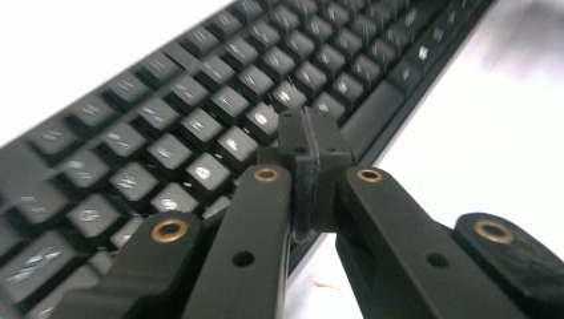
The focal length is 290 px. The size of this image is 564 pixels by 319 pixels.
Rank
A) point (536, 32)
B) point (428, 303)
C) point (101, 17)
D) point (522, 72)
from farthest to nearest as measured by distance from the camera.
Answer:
point (536, 32) > point (522, 72) > point (101, 17) > point (428, 303)

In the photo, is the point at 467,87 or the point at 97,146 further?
the point at 467,87

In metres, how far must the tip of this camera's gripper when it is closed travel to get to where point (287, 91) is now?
0.05

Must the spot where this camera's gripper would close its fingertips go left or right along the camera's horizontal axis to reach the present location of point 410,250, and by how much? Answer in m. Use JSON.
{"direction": "right", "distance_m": 0.020}

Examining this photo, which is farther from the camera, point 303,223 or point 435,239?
point 303,223

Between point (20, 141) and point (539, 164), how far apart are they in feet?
0.90

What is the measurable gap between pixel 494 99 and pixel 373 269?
192 millimetres

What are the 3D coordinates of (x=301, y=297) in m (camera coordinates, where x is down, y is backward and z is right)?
(0.061, -0.127, 0.008)

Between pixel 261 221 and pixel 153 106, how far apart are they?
3.88 inches

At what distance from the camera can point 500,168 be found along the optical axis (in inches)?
6.72

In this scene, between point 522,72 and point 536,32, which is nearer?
point 522,72

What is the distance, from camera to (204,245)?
65 millimetres

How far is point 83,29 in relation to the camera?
17.6 cm

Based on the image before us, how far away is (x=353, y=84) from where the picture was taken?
15.9cm

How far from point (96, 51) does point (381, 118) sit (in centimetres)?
17.0

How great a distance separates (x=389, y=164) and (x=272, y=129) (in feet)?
0.23

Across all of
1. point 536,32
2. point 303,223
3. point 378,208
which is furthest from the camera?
point 536,32

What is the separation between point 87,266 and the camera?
10.5 cm

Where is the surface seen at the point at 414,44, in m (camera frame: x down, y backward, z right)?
(-0.074, -0.184, 0.085)

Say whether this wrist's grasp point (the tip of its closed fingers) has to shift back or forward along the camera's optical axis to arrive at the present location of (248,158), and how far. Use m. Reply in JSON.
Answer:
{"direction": "forward", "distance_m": 0.024}

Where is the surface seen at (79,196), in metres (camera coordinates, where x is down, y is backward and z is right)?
(0.015, -0.117, -0.083)

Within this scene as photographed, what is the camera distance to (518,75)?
20.9 centimetres

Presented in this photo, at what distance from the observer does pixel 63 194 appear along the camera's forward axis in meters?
0.11

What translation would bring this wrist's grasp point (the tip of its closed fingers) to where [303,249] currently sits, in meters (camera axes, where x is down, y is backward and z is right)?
(0.041, -0.011, 0.004)

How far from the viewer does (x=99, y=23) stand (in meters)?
0.18

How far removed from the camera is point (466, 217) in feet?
0.22

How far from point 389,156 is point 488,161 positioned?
0.208ft
